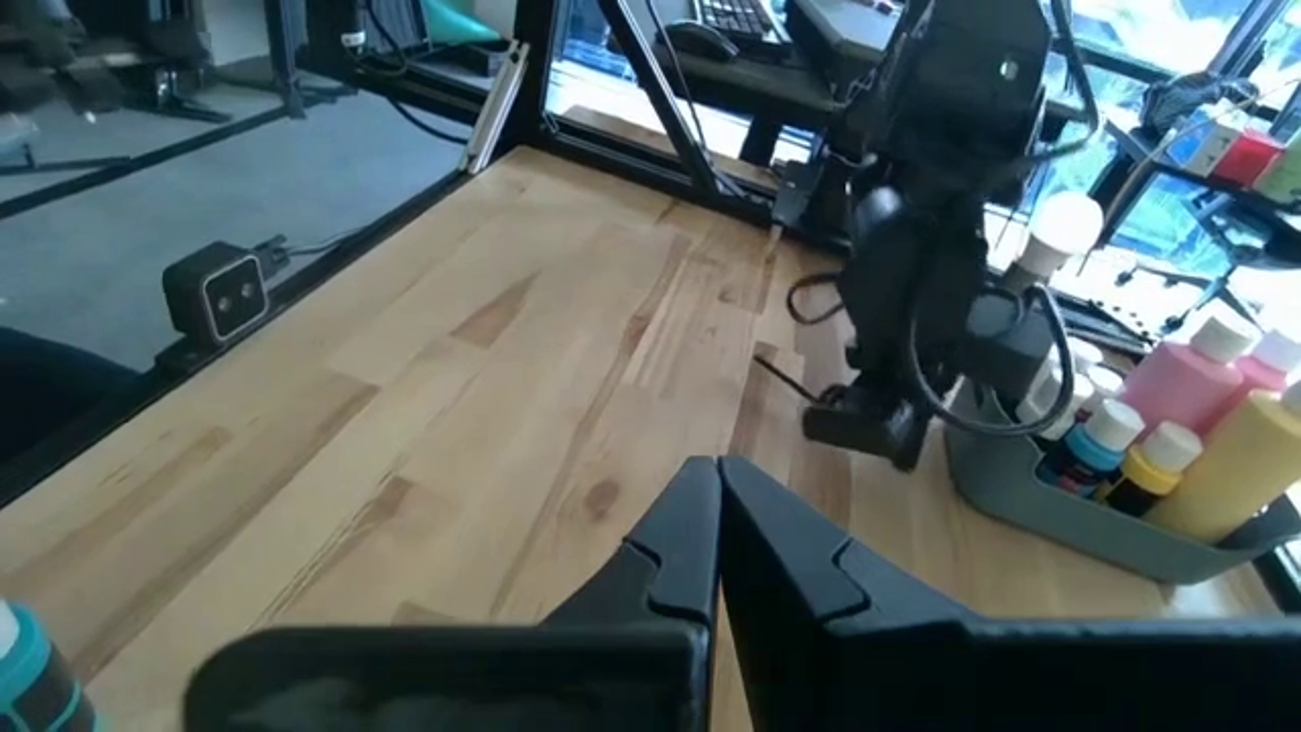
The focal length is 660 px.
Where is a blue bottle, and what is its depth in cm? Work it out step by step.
Position in the image: (1082, 460)
Endpoints: (1057, 485), (1133, 409)
Span in pixels = sqrt((1133 - 1057)^2 + (485 - 409)^2) = 107 px
True span: about 6.7 cm
Depth = focal length * true span / span in pixels = 660 * 6.7 / 107 = 41.3 cm
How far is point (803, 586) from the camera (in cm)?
6.4
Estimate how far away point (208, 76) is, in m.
2.49
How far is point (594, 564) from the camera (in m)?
0.36
